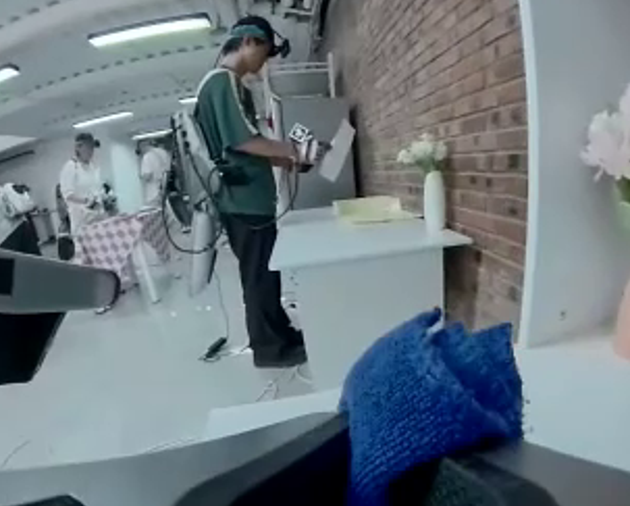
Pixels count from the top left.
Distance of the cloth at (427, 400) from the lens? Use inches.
3.0 inches
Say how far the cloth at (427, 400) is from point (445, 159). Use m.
1.083 meters
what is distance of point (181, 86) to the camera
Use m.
4.098 meters
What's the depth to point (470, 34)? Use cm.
73.0 centimeters
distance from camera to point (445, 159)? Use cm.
100.6 centimeters
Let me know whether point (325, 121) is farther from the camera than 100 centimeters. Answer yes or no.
yes
